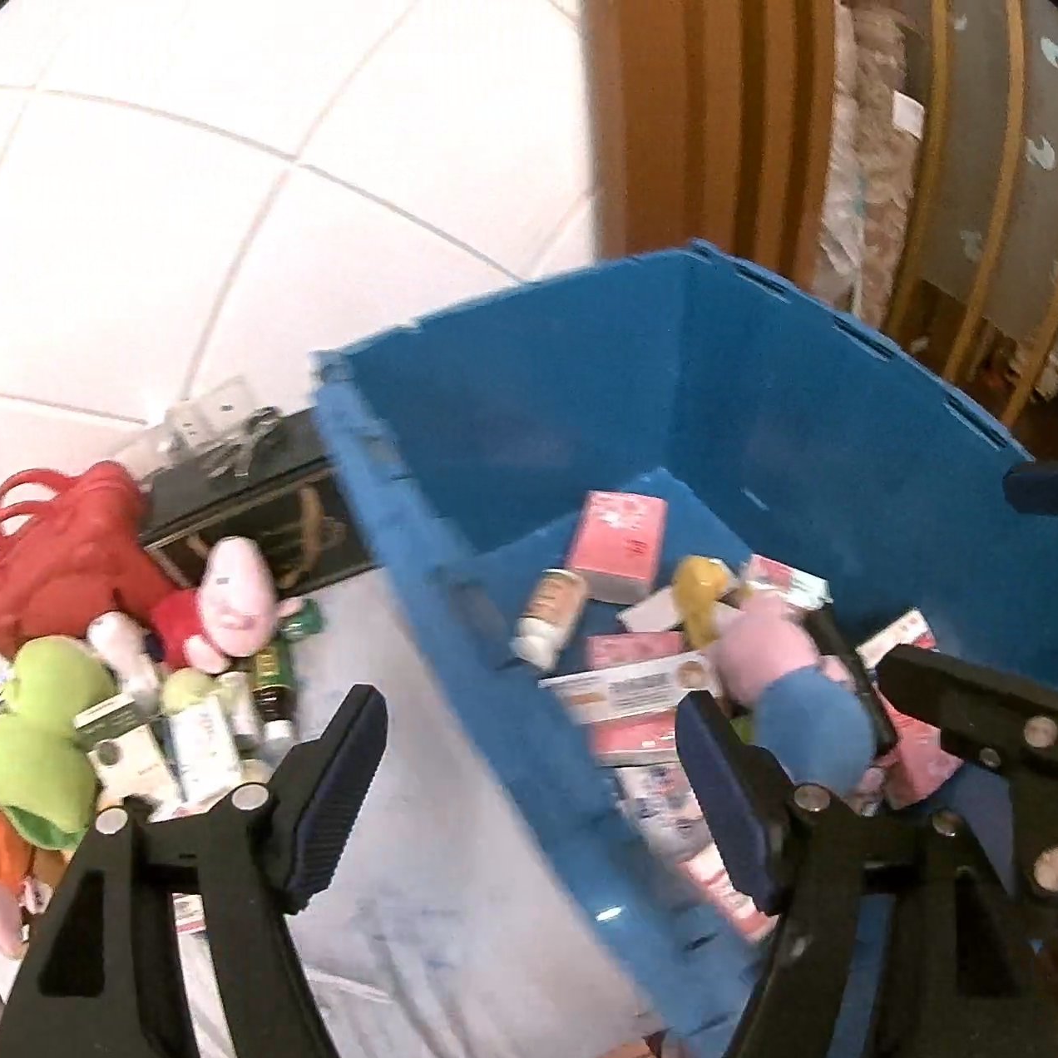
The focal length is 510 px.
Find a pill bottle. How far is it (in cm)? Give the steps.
Pixel: (554, 616)
Edges: (526, 606), (573, 631)
Span in pixels = √((573 − 526)² + (631 − 606)²) = 53 px
Real span ≈ 5.0 cm
Distance from the camera = focal length × real span ÷ span in pixels = 510 × 5.0 ÷ 53 = 48.1 cm
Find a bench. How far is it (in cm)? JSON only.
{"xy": [396, 874], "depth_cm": 39.1}
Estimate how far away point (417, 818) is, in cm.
42.2
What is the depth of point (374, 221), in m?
0.563
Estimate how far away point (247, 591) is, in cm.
43.5
